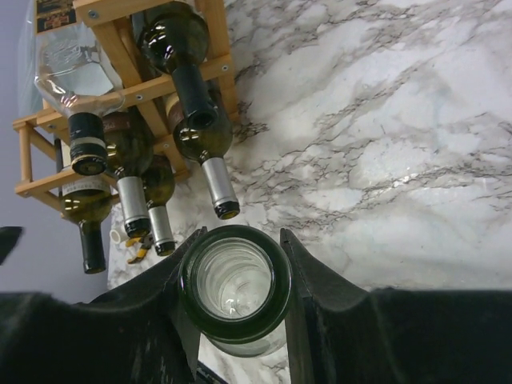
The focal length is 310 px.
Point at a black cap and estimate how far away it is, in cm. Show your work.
Location: (228, 210)
Edges: (216, 214), (239, 206)
Size in pixels = √((239 − 216)² + (214 − 206)²) = 24 px
Real size ≈ 2.7 cm
Depth = focal length × real size ÷ size in pixels = 310 × 2.7 ÷ 24 = 34.9 cm
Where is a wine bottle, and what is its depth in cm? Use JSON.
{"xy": [158, 178], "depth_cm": 47.1}
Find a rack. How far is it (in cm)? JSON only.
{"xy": [106, 16], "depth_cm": 26.8}
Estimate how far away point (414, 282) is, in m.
0.288
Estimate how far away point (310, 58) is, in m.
0.382
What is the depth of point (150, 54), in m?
0.309
